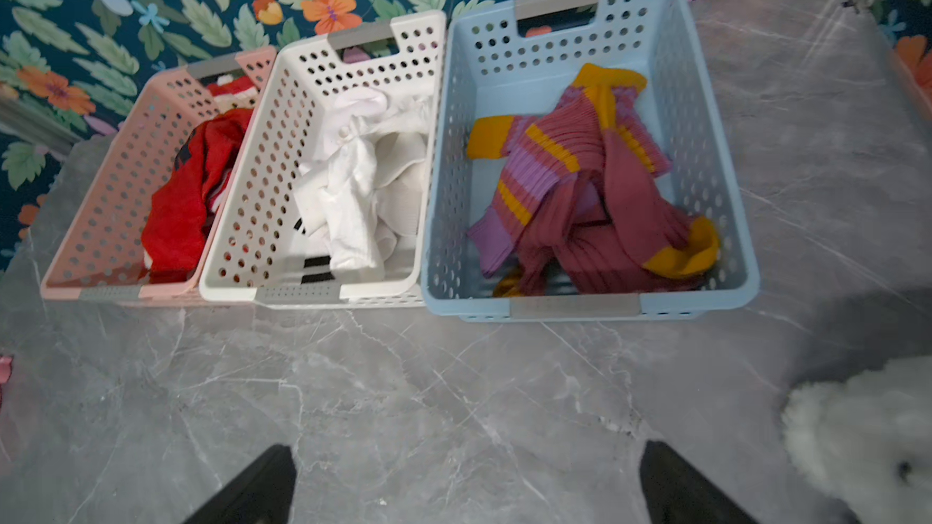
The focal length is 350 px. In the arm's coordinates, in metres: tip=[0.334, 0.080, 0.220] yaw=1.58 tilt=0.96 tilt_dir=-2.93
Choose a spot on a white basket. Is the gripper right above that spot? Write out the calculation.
White basket: at (263, 181)
Where the gripper would land: (532, 457)
Offset right in the image: about -0.263 m
Offset up in the image: about 0.247 m
Image right, in the arm's axes = (cos(yaw), sin(yaw)) = (cos(1.58), sin(1.58)) = (-0.009, 1.000)
Image up, in the arm's axes = (-sin(yaw), cos(yaw)) = (-1.000, -0.009)
Move = offset right * image right + offset up * image up = -0.263 * (-0.009, 1.000) + 0.247 * (-1.000, -0.009) = (-0.245, -0.265) m
New position = tip + move = (0.334, 0.080) + (-0.245, -0.265) = (0.089, -0.185) m
Length of the move = sqrt((-0.245)^2 + (-0.265)^2) = 0.361 m
Lined up (within 0.02 m)? 0.361 >= 0.02, so no
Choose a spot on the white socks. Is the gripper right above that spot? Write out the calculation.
White socks: at (368, 187)
Where the gripper would land: (532, 457)
Offset right in the image: about -0.120 m
Offset up in the image: about 0.202 m
Image right, in the arm's axes = (cos(yaw), sin(yaw)) = (cos(1.58), sin(1.58)) = (-0.009, 1.000)
Image up, in the arm's axes = (-sin(yaw), cos(yaw)) = (-1.000, -0.009)
Move = offset right * image right + offset up * image up = -0.120 * (-0.009, 1.000) + 0.202 * (-1.000, -0.009) = (-0.201, -0.122) m
New position = tip + move = (0.334, 0.080) + (-0.201, -0.122) = (0.133, -0.042) m
Length of the move = sqrt((-0.201)^2 + (-0.122)^2) = 0.235 m
Lined up (within 0.02 m)? 0.235 >= 0.02, so no
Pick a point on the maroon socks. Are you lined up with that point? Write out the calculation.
Maroon socks: at (593, 198)
Where the gripper would land: (532, 457)
Offset right in the image: about 0.073 m
Offset up in the image: about 0.192 m
Image right, in the arm's axes = (cos(yaw), sin(yaw)) = (cos(1.58), sin(1.58)) = (-0.009, 1.000)
Image up, in the arm's axes = (-sin(yaw), cos(yaw)) = (-1.000, -0.009)
Move = offset right * image right + offset up * image up = 0.073 * (-0.009, 1.000) + 0.192 * (-1.000, -0.009) = (-0.193, 0.071) m
New position = tip + move = (0.334, 0.080) + (-0.193, 0.071) = (0.141, 0.151) m
Length of the move = sqrt((-0.193)^2 + 0.071^2) = 0.206 m
Lined up (within 0.02 m)? 0.206 >= 0.02, so no
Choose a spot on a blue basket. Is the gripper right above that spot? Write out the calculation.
Blue basket: at (704, 143)
Where the gripper would land: (532, 457)
Offset right in the image: about 0.151 m
Offset up in the image: about 0.198 m
Image right, in the arm's axes = (cos(yaw), sin(yaw)) = (cos(1.58), sin(1.58)) = (-0.009, 1.000)
Image up, in the arm's axes = (-sin(yaw), cos(yaw)) = (-1.000, -0.009)
Move = offset right * image right + offset up * image up = 0.151 * (-0.009, 1.000) + 0.198 * (-1.000, -0.009) = (-0.199, 0.149) m
New position = tip + move = (0.334, 0.080) + (-0.199, 0.149) = (0.135, 0.229) m
Length of the move = sqrt((-0.199)^2 + 0.149^2) = 0.249 m
Lined up (within 0.02 m)? 0.249 >= 0.02, so no
